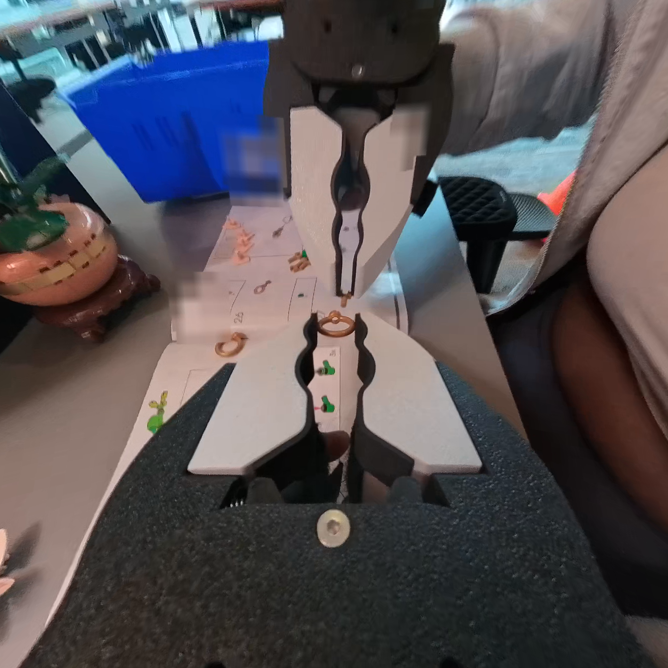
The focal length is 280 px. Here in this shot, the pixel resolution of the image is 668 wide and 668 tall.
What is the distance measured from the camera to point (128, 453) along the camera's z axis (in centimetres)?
16.4

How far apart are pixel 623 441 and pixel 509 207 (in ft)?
0.951

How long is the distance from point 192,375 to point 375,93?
19.6cm

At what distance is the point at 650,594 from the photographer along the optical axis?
0.183 m

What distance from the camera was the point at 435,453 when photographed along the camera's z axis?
0.216 feet

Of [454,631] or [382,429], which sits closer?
[454,631]

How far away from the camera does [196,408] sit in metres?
0.079

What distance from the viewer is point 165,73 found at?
37.0 cm

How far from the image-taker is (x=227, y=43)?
0.353 m

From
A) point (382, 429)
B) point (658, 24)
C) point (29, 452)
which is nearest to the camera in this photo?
point (382, 429)

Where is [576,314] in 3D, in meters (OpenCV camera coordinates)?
(0.182, -0.014, 0.210)

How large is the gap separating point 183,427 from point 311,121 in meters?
0.146

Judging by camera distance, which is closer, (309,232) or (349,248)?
(309,232)

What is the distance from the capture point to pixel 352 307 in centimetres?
21.6

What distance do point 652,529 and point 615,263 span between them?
6.54 inches

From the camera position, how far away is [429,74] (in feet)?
0.434

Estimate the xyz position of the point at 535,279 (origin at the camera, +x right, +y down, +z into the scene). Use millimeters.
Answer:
(172, -46, 239)

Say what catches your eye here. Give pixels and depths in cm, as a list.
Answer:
- clip [345, 299]: 16.1 cm
- brown stand [94, 315]: 20.6 cm
- blue bin [173, 119]: 26.1 cm
